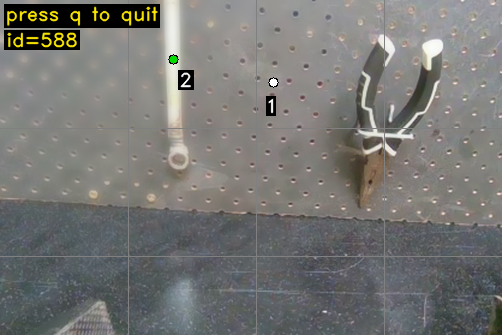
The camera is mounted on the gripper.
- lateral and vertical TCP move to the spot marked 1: 3.1 cm to the left; 0.0 cm up.
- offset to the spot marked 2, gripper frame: 11.0 cm to the left; 2.0 cm up; 24.8 cm forward.
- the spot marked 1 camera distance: 32.9 cm.
